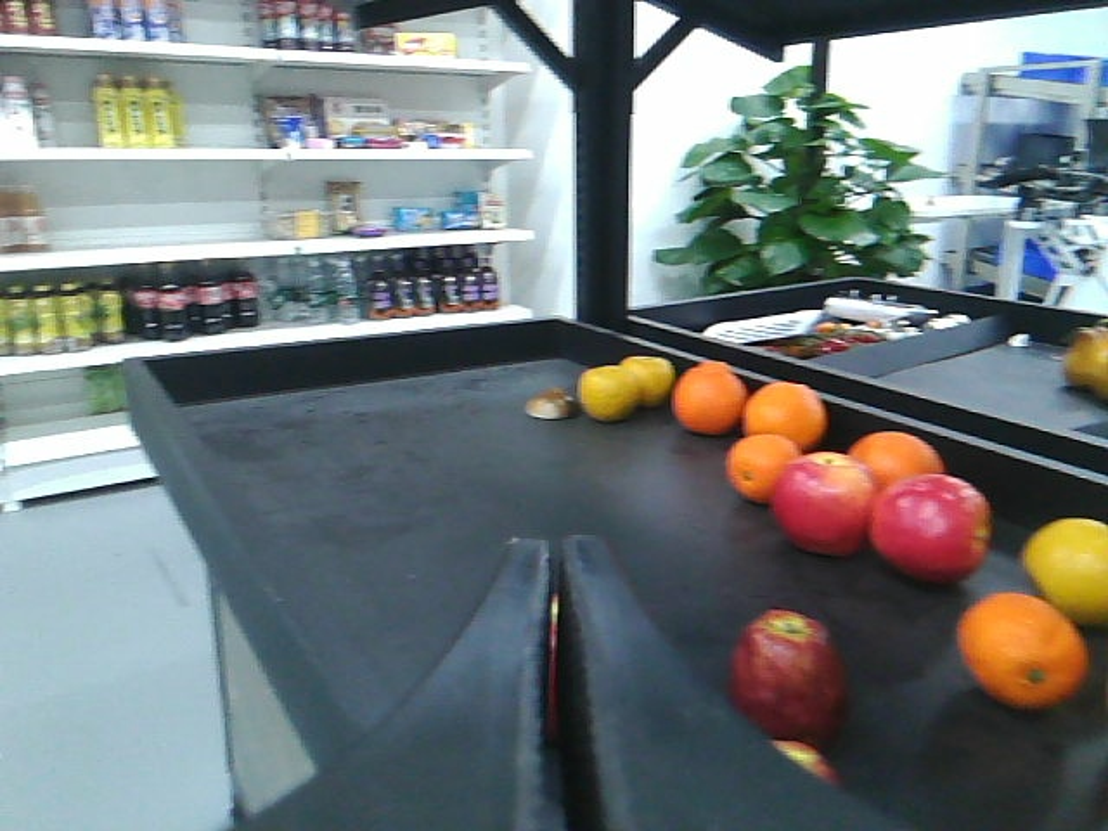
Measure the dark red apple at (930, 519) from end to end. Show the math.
Physical size ≈ 8.7 cm
Edges: (930, 475), (930, 580)
Apparent size = 580 - 475 = 105 px
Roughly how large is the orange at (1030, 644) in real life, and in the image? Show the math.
Physical size ≈ 6.9 cm
Edges: (977, 681), (1067, 620)
Apparent size = √((1067 - 977)² + (681 - 620)²) = 109 px
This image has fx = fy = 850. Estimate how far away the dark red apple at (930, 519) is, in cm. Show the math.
Depth = focal length × physical size / apparent size = 850 × 8.7 / 105 = 70.4 cm
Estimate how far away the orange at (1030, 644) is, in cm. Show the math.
Depth = focal length × physical size / apparent size = 850 × 6.9 / 109 = 53.8 cm
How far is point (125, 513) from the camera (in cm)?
246.0
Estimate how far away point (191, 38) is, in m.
2.75
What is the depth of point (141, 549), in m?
2.24
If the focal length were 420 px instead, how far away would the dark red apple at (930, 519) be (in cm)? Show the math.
Depth = focal length × physical size / apparent size = 420 × 8.7 / 105 = 34.8 cm
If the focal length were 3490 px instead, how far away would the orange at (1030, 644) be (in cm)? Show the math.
Depth = focal length × physical size / apparent size = 3490 × 6.9 / 109 = 220.9 cm
